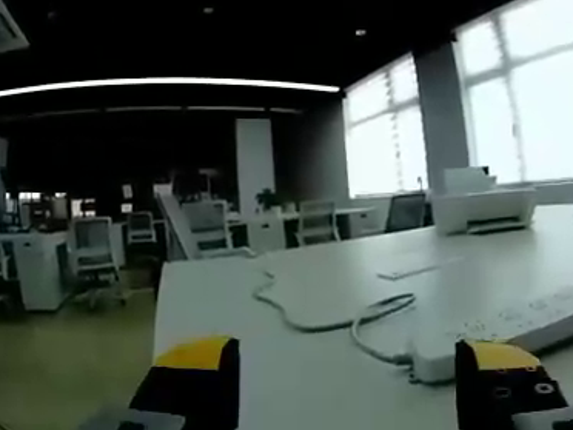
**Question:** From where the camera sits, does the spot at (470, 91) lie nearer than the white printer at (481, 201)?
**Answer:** no

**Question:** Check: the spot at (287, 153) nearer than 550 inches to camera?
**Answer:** yes

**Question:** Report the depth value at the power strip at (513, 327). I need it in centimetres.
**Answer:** 23.8 centimetres

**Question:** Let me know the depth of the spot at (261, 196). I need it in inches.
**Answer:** 156.8 inches

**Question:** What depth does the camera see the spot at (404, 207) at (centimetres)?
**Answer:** 293.3 centimetres

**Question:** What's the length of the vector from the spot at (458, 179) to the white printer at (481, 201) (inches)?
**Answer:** 11.2 inches

